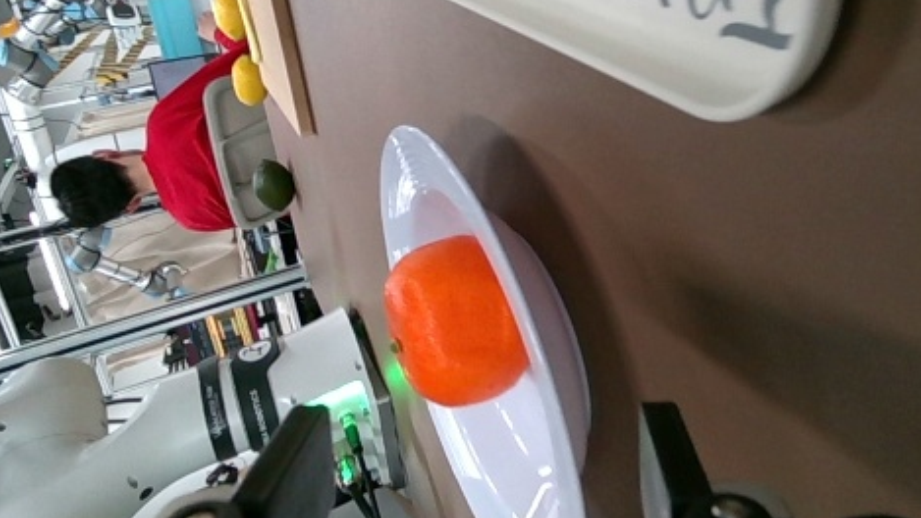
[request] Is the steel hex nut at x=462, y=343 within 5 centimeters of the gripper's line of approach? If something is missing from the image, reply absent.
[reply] absent
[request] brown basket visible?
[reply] no
